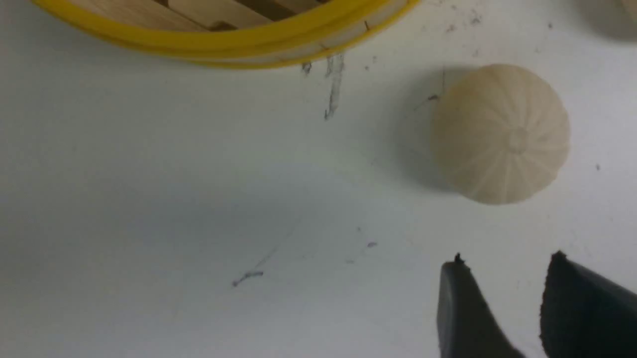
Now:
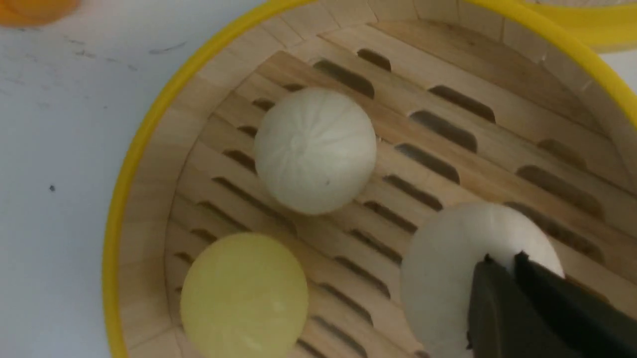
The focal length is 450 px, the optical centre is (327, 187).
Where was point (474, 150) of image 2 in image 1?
out of view
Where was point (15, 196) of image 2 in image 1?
out of view
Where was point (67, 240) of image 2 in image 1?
out of view
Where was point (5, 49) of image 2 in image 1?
out of view
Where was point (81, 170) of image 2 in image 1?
out of view
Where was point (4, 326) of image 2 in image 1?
out of view
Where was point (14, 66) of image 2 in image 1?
out of view
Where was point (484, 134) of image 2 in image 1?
out of view
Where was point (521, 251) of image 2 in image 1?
on the gripper
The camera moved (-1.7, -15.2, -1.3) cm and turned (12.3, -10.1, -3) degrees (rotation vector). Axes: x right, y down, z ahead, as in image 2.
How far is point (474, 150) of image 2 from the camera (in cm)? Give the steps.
Same point in image 1: out of view, so can't triangulate
Depth ≈ 19.3 cm
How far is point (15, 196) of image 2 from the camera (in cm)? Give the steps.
Same point in image 1: out of view, so can't triangulate
Depth ≈ 33.3 cm
